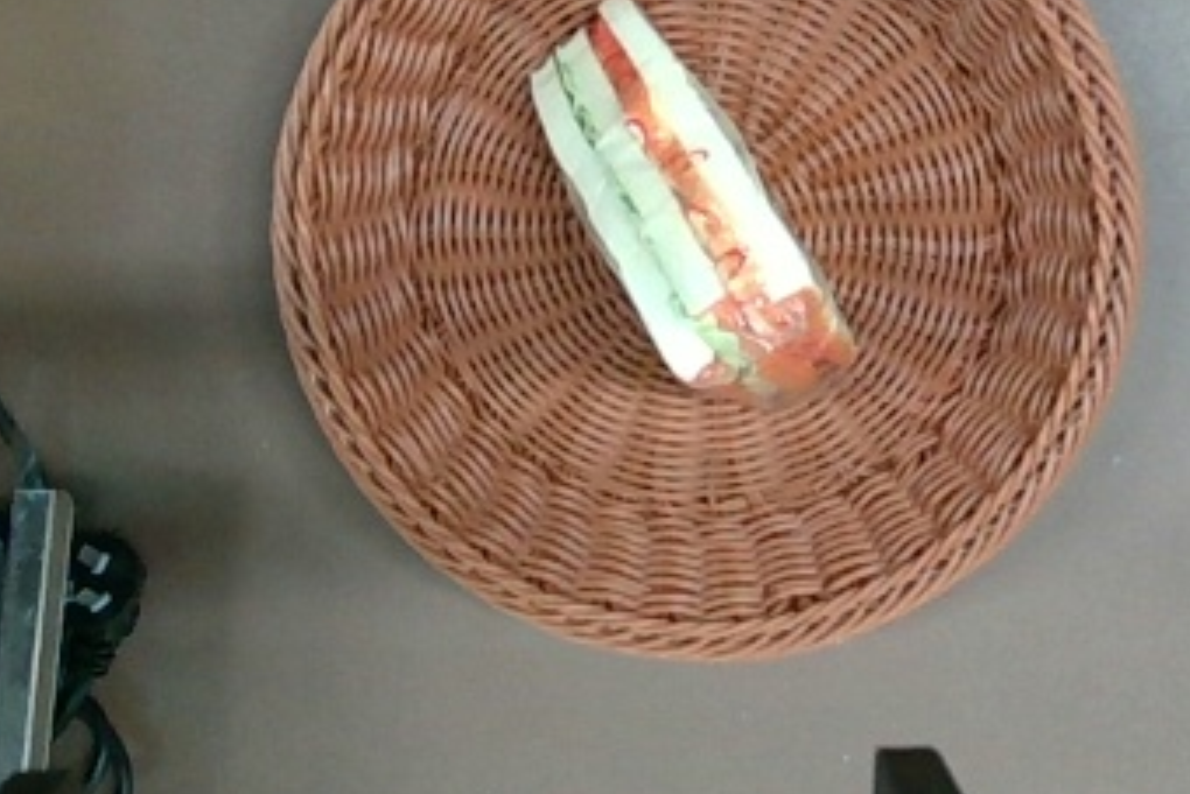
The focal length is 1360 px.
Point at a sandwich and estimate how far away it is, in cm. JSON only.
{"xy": [680, 194], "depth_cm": 41.3}
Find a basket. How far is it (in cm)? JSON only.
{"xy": [393, 351], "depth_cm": 49.6}
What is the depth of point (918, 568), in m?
0.466
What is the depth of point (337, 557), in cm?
53.6
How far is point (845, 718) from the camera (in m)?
0.534
